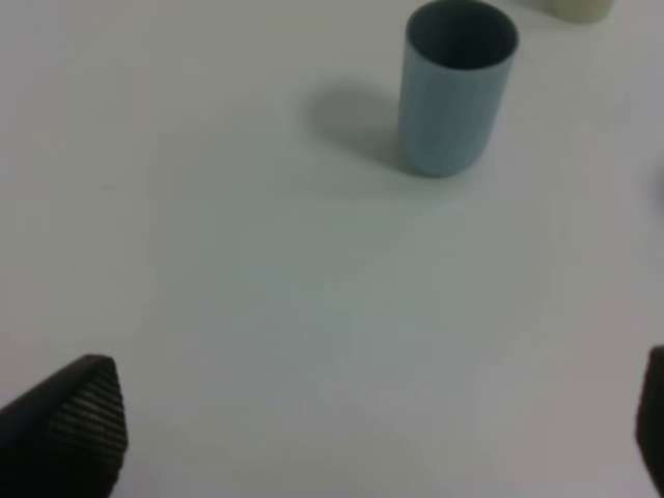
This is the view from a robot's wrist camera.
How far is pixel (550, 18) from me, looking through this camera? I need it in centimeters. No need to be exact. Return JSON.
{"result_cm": 54}
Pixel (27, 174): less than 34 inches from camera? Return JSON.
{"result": true}
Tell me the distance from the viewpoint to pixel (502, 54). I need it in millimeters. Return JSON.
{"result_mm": 382}
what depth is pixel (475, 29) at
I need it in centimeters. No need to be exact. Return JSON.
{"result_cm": 39}
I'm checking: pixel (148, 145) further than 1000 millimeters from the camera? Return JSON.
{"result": false}
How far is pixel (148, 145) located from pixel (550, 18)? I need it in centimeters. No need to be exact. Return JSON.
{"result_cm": 35}
